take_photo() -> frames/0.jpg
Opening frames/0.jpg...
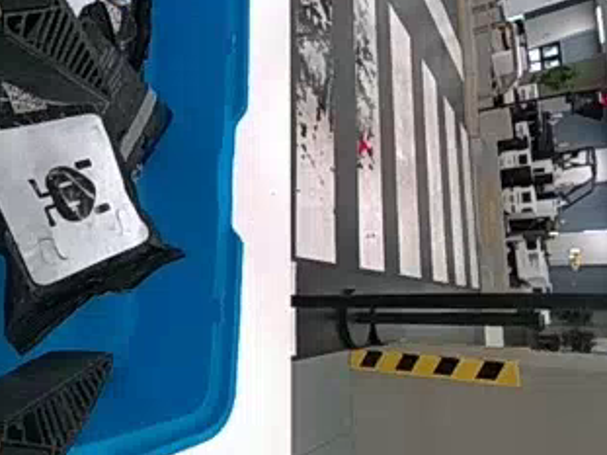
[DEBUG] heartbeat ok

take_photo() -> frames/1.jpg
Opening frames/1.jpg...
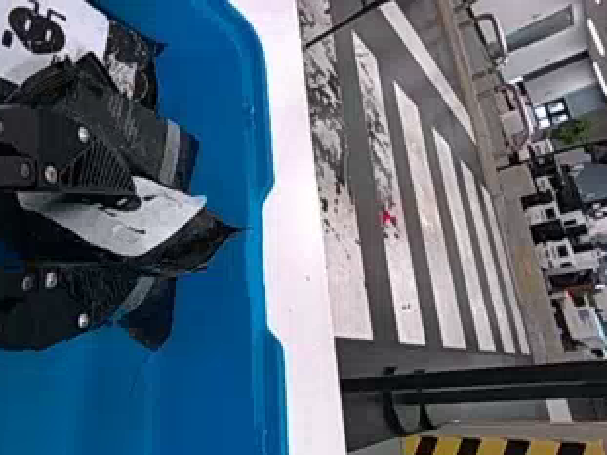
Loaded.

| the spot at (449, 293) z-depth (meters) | 3.14 |
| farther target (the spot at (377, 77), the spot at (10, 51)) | spot at (377, 77) |
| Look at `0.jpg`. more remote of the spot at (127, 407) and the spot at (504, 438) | spot at (504, 438) |
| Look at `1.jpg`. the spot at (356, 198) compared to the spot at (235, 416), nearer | spot at (235, 416) |
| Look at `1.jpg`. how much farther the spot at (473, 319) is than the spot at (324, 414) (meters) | 3.09 |
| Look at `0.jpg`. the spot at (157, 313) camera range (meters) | 0.27 |
